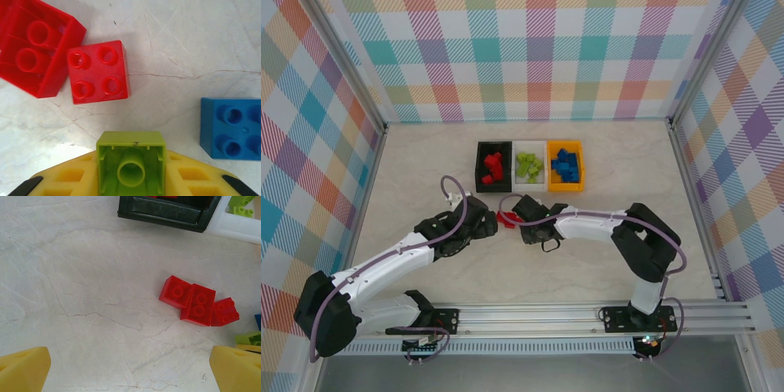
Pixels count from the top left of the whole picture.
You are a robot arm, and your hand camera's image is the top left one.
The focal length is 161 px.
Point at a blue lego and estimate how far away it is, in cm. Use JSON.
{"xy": [231, 127], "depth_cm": 8.0}
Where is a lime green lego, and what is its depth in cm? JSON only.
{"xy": [131, 157], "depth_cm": 7.5}
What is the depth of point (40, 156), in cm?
11.5
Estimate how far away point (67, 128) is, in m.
0.111
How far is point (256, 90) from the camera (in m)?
0.096
